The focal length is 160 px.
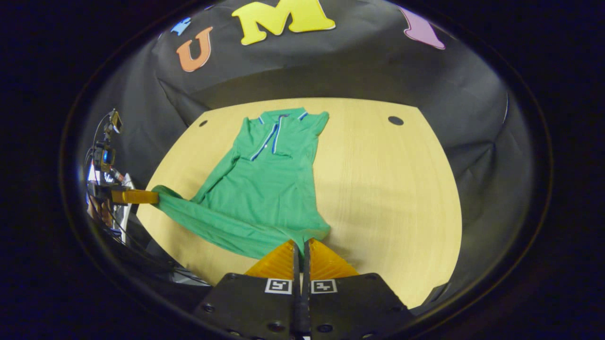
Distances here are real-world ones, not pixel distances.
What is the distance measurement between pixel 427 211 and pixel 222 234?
0.351 metres

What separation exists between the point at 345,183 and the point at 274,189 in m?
0.127

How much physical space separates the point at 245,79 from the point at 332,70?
29.6cm

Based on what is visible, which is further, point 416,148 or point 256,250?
point 416,148

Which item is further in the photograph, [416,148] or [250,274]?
[416,148]

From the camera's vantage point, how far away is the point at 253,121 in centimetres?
40.6

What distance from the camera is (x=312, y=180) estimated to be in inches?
10.44

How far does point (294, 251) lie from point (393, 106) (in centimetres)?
51.0

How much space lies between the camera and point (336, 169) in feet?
0.887

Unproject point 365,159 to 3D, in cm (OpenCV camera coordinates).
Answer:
(11.9, -3.2, 27.3)

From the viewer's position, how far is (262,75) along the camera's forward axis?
1.256 feet

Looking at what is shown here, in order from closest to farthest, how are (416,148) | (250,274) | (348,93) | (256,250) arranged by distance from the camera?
(250,274)
(256,250)
(416,148)
(348,93)

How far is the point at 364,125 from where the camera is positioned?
0.332 metres

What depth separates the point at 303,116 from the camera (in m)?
0.382

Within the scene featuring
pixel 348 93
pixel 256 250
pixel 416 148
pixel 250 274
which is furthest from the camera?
pixel 348 93

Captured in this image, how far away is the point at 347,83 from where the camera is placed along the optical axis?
1.207 ft

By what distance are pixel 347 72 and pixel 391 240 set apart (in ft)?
1.553

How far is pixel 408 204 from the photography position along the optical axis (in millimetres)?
204

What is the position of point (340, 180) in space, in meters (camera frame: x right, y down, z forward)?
(0.065, 0.012, 0.256)

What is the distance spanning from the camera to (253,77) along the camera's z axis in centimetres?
39.2

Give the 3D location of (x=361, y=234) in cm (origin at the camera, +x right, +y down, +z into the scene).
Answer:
(8.6, 10.1, 19.5)

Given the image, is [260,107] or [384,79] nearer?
[384,79]

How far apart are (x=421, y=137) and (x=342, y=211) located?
0.301m
